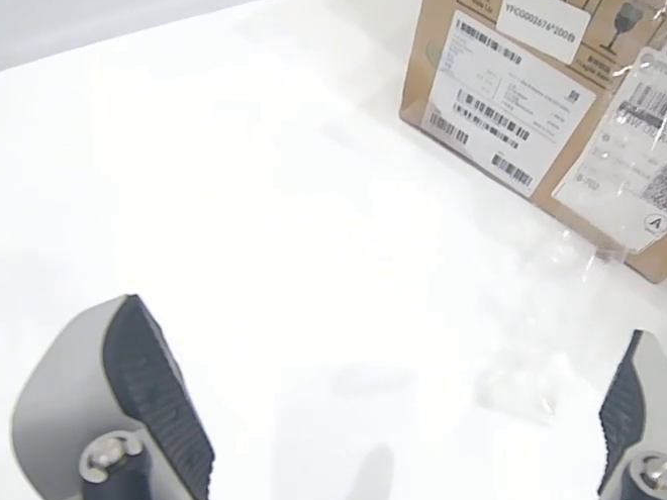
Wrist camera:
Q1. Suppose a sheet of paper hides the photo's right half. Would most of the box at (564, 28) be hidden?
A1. yes

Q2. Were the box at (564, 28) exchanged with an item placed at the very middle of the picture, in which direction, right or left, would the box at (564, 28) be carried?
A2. left

